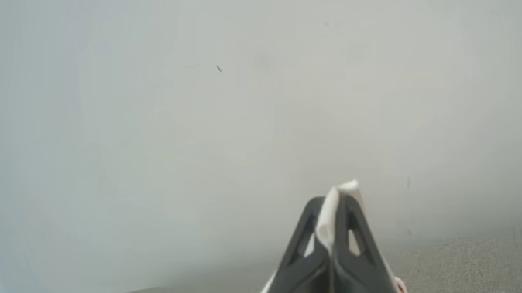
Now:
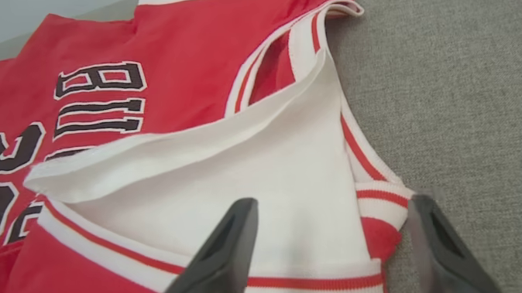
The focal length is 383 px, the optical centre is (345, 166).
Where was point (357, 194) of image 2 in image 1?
out of view
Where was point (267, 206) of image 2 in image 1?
out of view
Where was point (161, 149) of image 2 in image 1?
out of view
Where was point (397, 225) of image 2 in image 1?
out of view
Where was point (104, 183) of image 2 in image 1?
out of view
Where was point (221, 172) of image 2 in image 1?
out of view
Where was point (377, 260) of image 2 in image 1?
out of view
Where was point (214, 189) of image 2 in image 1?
out of view
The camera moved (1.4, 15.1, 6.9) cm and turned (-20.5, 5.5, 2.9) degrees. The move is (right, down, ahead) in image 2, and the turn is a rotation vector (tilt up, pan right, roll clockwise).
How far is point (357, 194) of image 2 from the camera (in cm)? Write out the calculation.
In image 1: out of view, so can't triangulate
Depth: about 14.4 cm
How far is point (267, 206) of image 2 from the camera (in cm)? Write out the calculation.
In image 1: out of view, so can't triangulate
Depth: about 14.6 cm
